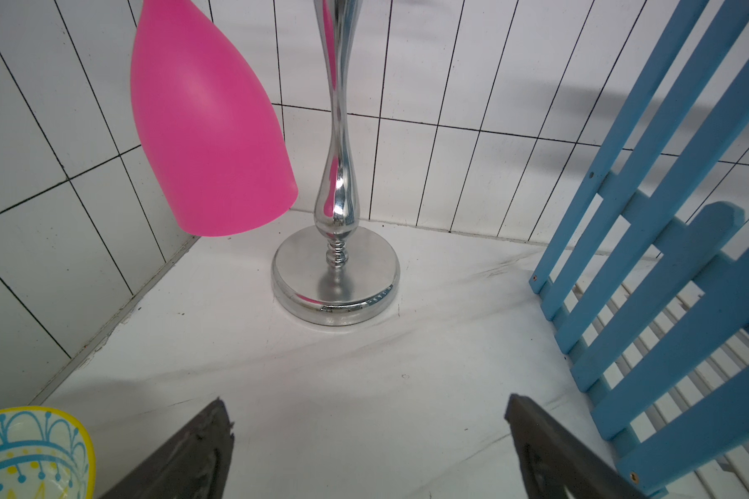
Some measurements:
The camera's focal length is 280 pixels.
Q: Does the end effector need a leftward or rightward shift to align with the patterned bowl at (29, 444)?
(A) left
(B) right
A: A
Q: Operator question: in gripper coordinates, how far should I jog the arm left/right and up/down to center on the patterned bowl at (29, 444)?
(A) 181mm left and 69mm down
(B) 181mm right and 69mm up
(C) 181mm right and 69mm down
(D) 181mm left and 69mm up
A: A
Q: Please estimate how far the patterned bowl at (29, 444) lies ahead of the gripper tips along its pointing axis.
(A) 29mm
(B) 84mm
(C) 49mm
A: A
